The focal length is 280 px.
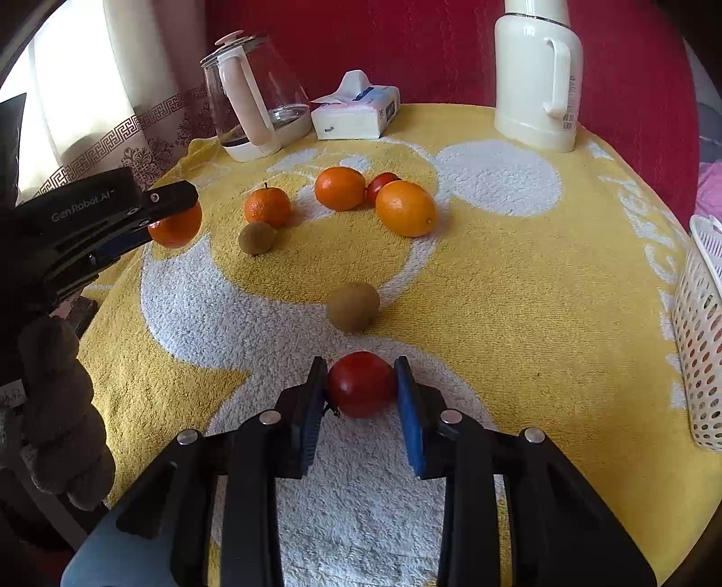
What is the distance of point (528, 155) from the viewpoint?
24.0cm

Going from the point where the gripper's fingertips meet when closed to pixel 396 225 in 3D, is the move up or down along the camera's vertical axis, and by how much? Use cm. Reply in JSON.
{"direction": "up", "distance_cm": 8.4}

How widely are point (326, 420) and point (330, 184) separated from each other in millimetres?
168

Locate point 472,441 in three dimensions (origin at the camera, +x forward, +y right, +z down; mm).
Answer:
(64, 31, 40)

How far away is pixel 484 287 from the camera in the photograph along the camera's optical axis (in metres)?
0.154

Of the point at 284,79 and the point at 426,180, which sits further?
the point at 284,79

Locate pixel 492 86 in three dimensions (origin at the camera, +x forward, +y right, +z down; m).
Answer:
(0.502, 0.351, -0.544)

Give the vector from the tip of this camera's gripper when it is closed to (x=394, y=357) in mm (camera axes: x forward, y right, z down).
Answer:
(9, 17, -6)

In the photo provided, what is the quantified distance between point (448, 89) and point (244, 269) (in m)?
0.706

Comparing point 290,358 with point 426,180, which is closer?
point 290,358

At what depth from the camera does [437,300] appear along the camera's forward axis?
6.10 inches

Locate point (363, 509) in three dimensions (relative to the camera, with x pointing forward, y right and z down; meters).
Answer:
(0.095, 0.003, 0.092)

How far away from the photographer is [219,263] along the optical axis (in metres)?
0.212

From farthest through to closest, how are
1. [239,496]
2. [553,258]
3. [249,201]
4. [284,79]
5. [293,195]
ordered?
[284,79] > [293,195] > [249,201] > [553,258] > [239,496]

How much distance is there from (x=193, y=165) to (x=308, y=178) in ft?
0.939

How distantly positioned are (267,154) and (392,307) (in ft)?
1.031

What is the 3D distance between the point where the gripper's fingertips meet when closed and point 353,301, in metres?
0.036

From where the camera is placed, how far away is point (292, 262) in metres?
0.196

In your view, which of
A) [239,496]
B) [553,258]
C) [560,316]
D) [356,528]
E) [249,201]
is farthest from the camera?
[249,201]

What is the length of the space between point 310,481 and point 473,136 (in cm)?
37.7

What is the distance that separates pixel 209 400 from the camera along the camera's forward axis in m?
0.139

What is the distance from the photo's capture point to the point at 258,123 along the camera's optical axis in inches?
10.72

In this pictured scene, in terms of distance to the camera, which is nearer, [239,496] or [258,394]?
[239,496]

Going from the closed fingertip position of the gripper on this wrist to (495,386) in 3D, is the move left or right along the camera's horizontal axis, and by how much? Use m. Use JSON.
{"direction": "right", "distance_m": 0.066}

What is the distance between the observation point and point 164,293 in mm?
205

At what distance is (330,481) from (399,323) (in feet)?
0.293

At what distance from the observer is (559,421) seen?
9.7 cm
